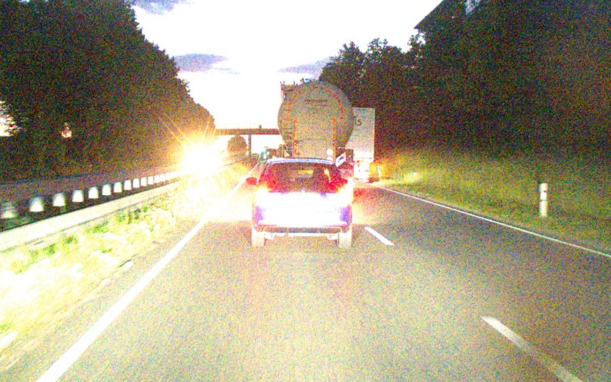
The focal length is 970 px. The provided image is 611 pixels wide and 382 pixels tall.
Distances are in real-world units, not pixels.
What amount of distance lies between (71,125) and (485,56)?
37.4m

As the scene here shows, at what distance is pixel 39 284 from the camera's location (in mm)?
8967

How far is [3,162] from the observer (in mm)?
61981

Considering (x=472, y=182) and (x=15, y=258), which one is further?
(x=472, y=182)

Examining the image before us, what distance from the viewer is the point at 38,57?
64878 mm

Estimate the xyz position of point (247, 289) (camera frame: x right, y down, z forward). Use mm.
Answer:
(-656, 1067, 11019)

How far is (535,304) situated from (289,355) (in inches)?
155

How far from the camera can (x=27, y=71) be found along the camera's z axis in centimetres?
6516

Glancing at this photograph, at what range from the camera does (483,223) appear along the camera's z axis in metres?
23.2

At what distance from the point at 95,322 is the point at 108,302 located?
113 cm

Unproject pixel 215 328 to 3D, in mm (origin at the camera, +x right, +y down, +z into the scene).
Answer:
(-801, 1164, 8630)

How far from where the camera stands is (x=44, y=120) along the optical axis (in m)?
67.4

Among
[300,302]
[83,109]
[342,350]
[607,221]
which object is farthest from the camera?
[83,109]

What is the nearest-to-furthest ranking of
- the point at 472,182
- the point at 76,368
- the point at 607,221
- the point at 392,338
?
the point at 76,368 < the point at 392,338 < the point at 607,221 < the point at 472,182

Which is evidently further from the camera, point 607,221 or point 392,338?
point 607,221

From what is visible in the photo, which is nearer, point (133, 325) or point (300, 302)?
point (133, 325)

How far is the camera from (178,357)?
7399 millimetres

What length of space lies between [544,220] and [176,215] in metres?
8.50

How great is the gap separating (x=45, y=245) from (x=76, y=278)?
595 millimetres

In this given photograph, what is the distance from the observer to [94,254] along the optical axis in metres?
11.9

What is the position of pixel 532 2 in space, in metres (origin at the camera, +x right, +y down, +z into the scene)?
(11.70, -9.25, 49.79)

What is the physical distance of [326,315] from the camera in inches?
368

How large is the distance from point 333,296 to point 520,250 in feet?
22.1
